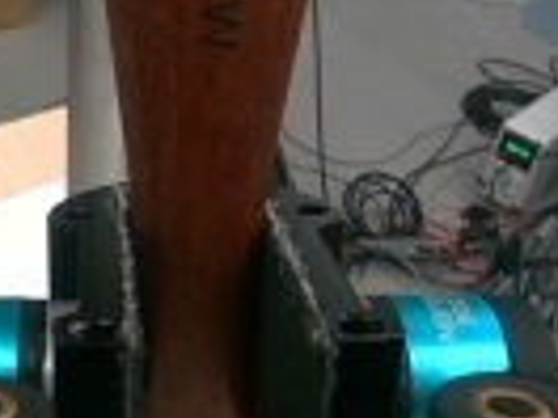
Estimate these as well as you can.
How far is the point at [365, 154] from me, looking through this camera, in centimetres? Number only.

184.1

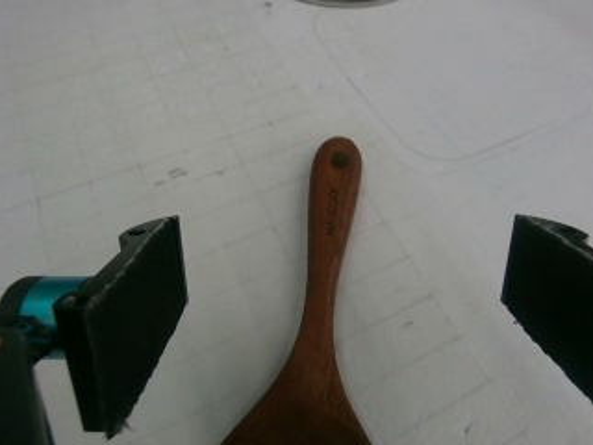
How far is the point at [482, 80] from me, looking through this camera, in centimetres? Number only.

23.6

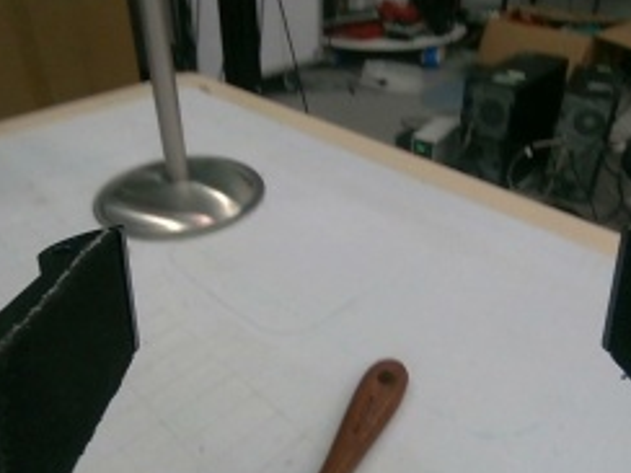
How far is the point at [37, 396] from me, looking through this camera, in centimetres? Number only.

6.8

